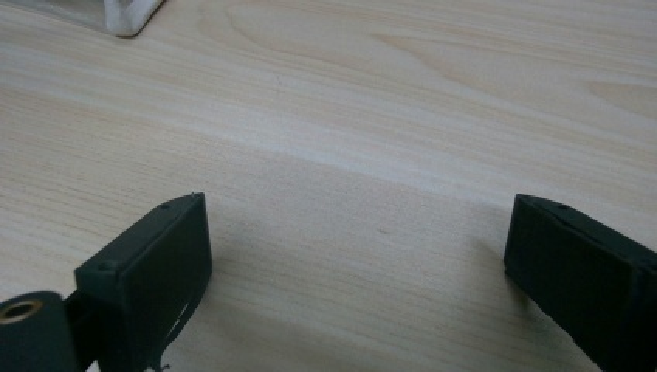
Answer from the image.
Can you tell if point <408, 126> is more than 30 centimeters away from the camera? (yes/no) -> no
Looking at this photo, what's the depth of point <453, 216>? Roughly is fine. -> approximately 11 centimeters
How far away from the viewer does point <414, 76> sit? Roughly is fine. -> approximately 14 centimeters
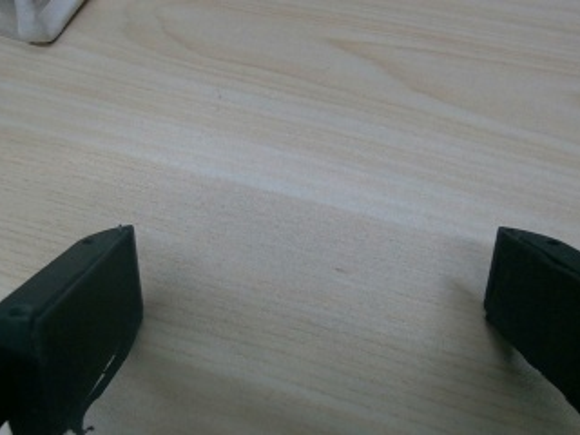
Can you tell if point <377, 107> is more than 7 centimeters away from the camera? (yes/no) -> yes
Looking at this photo, what's the depth of point <71, 151>? Roughly is fine. -> approximately 12 centimeters
How far away from the viewer does point <426, 62> sit? Roughly is fine. -> approximately 15 centimeters
